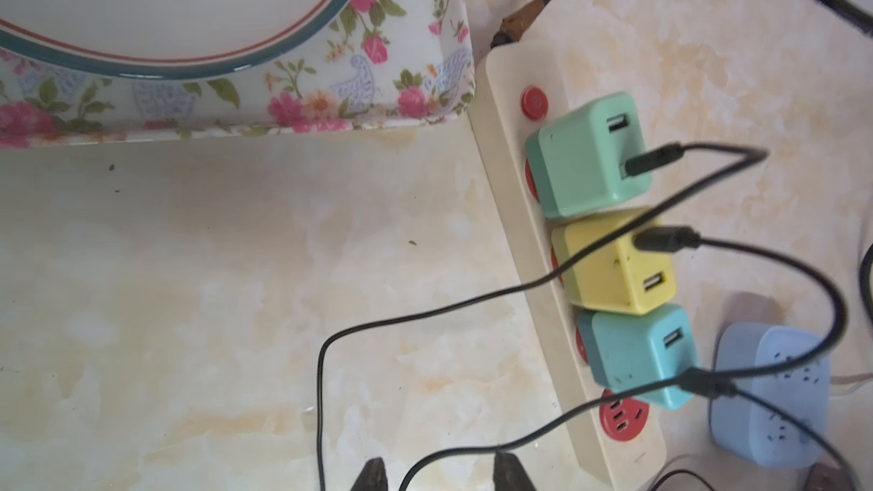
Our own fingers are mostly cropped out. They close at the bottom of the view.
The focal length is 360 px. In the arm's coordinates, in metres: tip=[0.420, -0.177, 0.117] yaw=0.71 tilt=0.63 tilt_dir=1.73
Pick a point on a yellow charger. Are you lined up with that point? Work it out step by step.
Yellow charger: pixel (624, 279)
Where the gripper would land if lowered vertically: (366, 391)
Offset right in the image ≈ 0.094 m
Offset up in the image ≈ 0.052 m
Image right, in the arm's axes = (cos(yaw), sin(yaw)) = (cos(0.71), sin(0.71)) = (0.758, 0.652)
Image up, in the arm's axes = (-sin(yaw), cos(yaw)) = (-0.652, 0.758)
Move = offset right * image right + offset up * image up = 0.094 * (0.758, 0.652) + 0.052 * (-0.652, 0.758) = (0.037, 0.101) m
Goal = tip + move = (0.420, -0.177) + (0.037, 0.101) = (0.457, -0.076) m
Distance to move = sqrt(0.037^2 + 0.101^2) = 0.108 m
Lined up (within 0.02 m)? 0.108 >= 0.02, so no
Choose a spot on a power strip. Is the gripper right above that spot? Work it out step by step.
Power strip: pixel (520, 65)
Where the gripper would land if lowered vertically: (366, 391)
Offset right in the image ≈ 0.074 m
Offset up in the image ≈ 0.161 m
Image right, in the arm's axes = (cos(yaw), sin(yaw)) = (cos(0.71), sin(0.71)) = (0.758, 0.652)
Image up, in the arm's axes = (-sin(yaw), cos(yaw)) = (-0.652, 0.758)
Move = offset right * image right + offset up * image up = 0.074 * (0.758, 0.652) + 0.161 * (-0.652, 0.758) = (-0.049, 0.170) m
Goal = tip + move = (0.420, -0.177) + (-0.049, 0.170) = (0.371, -0.007) m
Distance to move = sqrt((-0.049)^2 + 0.170^2) = 0.177 m
Lined up (within 0.02 m)? 0.177 >= 0.02, so no
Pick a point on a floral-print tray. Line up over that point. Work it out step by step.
Floral-print tray: pixel (383, 70)
Where the gripper would land if lowered vertically: (366, 391)
Offset right in the image ≈ 0.006 m
Offset up in the image ≈ 0.159 m
Image right, in the arm's axes = (cos(yaw), sin(yaw)) = (cos(0.71), sin(0.71)) = (0.758, 0.652)
Image up, in the arm's axes = (-sin(yaw), cos(yaw)) = (-0.652, 0.758)
Move = offset right * image right + offset up * image up = 0.006 * (0.758, 0.652) + 0.159 * (-0.652, 0.758) = (-0.099, 0.124) m
Goal = tip + move = (0.420, -0.177) + (-0.099, 0.124) = (0.321, -0.053) m
Distance to move = sqrt((-0.099)^2 + 0.124^2) = 0.159 m
Lined up before moving (within 0.02 m)? 0.159 >= 0.02, so no
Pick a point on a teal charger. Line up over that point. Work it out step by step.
Teal charger: pixel (578, 151)
Where the gripper would land if lowered vertically: (366, 391)
Offset right in the image ≈ 0.077 m
Offset up in the image ≈ 0.104 m
Image right, in the arm's axes = (cos(yaw), sin(yaw)) = (cos(0.71), sin(0.71)) = (0.758, 0.652)
Image up, in the arm's axes = (-sin(yaw), cos(yaw)) = (-0.652, 0.758)
Move = offset right * image right + offset up * image up = 0.077 * (0.758, 0.652) + 0.104 * (-0.652, 0.758) = (-0.009, 0.129) m
Goal = tip + move = (0.420, -0.177) + (-0.009, 0.129) = (0.411, -0.048) m
Distance to move = sqrt((-0.009)^2 + 0.129^2) = 0.129 m
Lined up before moving (within 0.02 m)? 0.129 >= 0.02, so no
